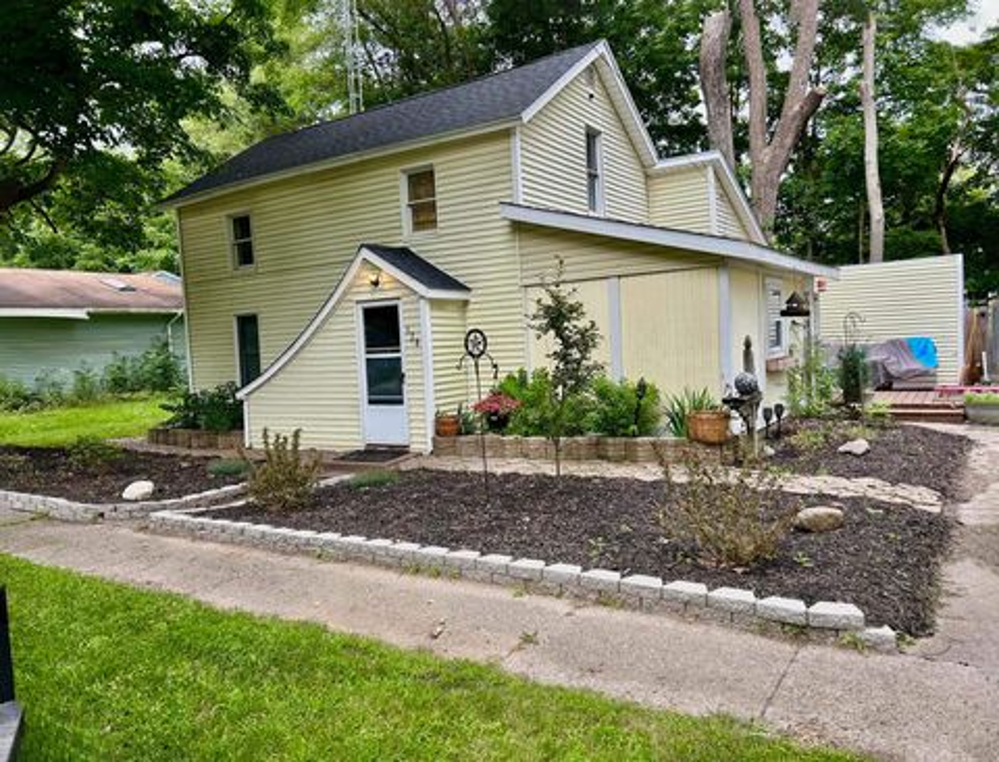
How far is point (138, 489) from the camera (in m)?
7.590
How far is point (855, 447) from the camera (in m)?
8.406
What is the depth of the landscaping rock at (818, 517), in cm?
527.0
